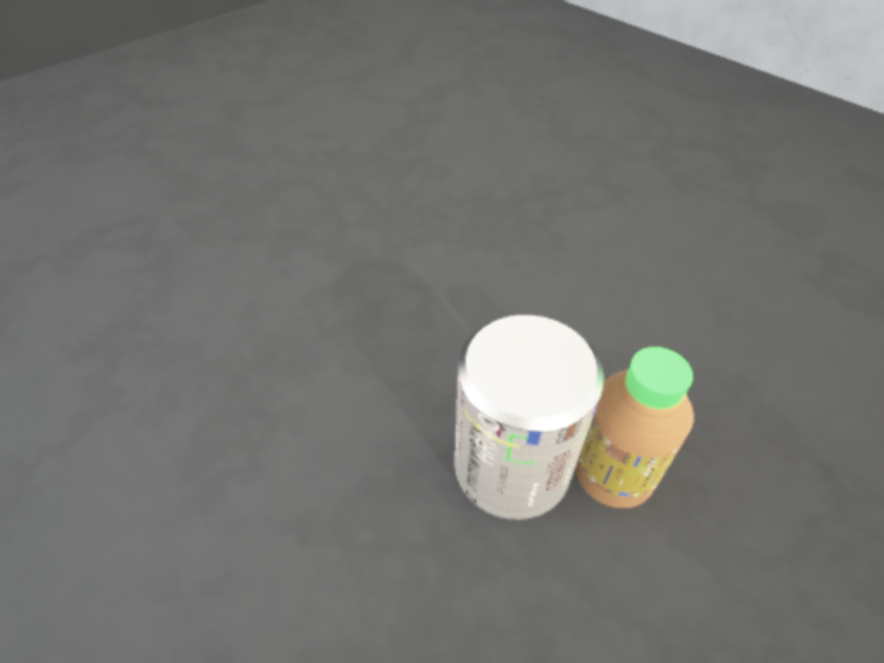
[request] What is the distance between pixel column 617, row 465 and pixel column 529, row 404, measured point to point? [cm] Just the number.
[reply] 8
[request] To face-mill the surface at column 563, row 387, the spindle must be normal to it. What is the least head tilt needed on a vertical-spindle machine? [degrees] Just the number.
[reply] 0
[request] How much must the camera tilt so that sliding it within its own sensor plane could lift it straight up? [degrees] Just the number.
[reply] 49
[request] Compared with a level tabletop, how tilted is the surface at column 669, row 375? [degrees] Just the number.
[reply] 0
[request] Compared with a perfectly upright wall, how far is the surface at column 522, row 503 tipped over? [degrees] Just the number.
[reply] 0
